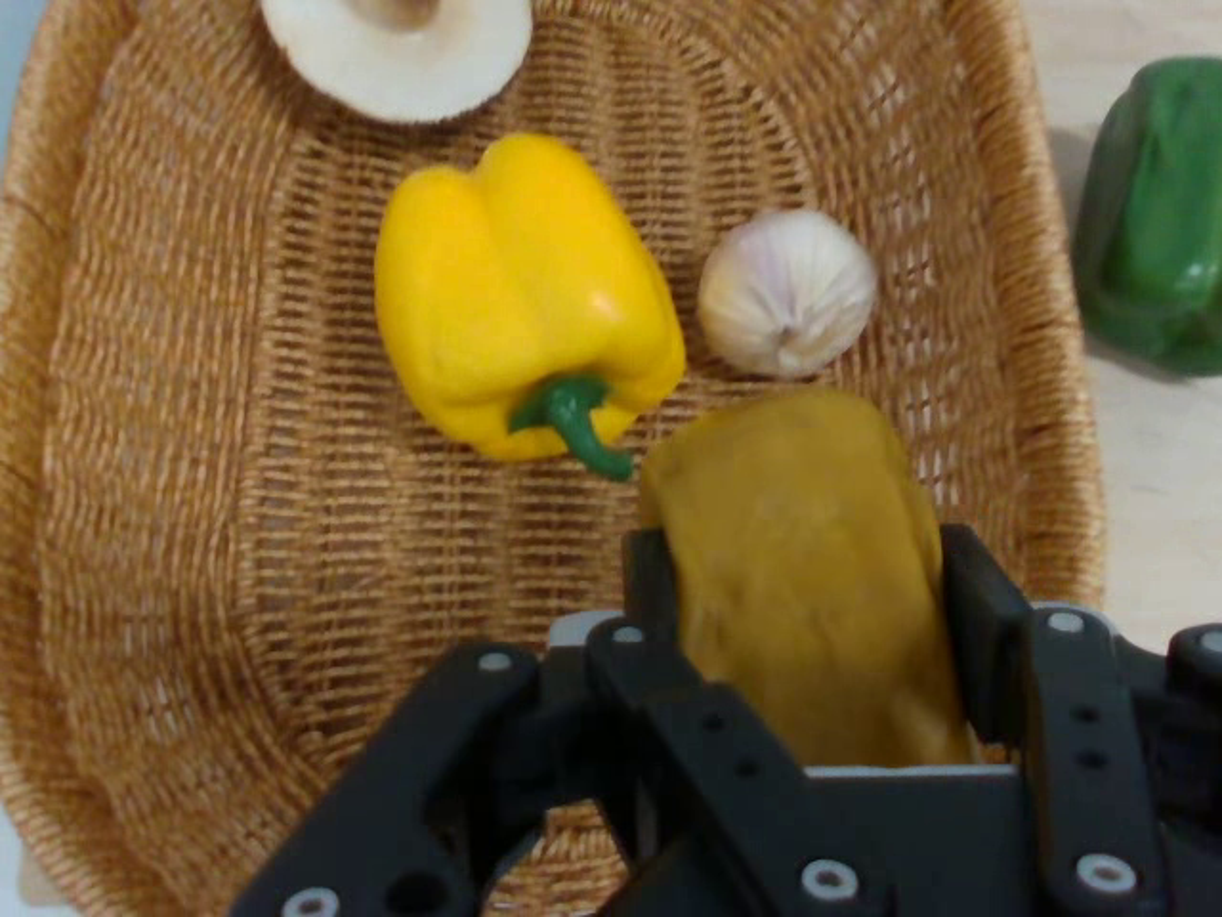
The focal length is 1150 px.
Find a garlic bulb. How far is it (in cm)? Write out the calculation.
Pixel: (787, 291)
Edges: (722, 357), (848, 231)
Span in pixels = sqrt((848 - 722)^2 + (357 - 231)^2) = 178 px
Real span: about 4.8 cm
Depth = focal length * real span / span in pixels = 1150 * 4.8 / 178 = 31.0 cm
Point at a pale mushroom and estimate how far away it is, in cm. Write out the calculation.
Pixel: (398, 42)
Edges: (291, 62), (520, 62)
Span in pixels = 520 - 291 = 229 px
Real span: about 6.7 cm
Depth = focal length * real span / span in pixels = 1150 * 6.7 / 229 = 33.6 cm
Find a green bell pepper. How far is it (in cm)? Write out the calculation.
Pixel: (1158, 209)
Edges: (1146, 65), (1146, 363)
Span in pixels = 363 - 65 = 298 px
Real span: about 8.6 cm
Depth = focal length * real span / span in pixels = 1150 * 8.6 / 298 = 33.2 cm
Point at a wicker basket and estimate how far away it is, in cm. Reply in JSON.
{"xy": [172, 575], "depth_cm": 31.6}
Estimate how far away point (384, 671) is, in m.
0.32
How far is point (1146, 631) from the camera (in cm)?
33.0
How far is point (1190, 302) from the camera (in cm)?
31.6
